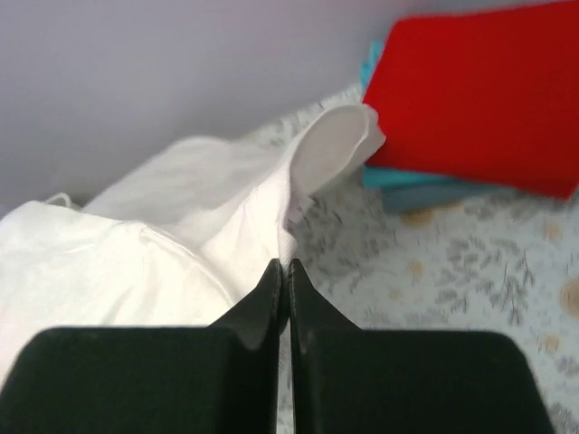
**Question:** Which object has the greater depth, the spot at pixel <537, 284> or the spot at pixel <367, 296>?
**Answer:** the spot at pixel <367, 296>

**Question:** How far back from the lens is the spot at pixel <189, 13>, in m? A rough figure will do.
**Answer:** 0.45 m

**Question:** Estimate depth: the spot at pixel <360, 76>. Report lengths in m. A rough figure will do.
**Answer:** 0.55 m

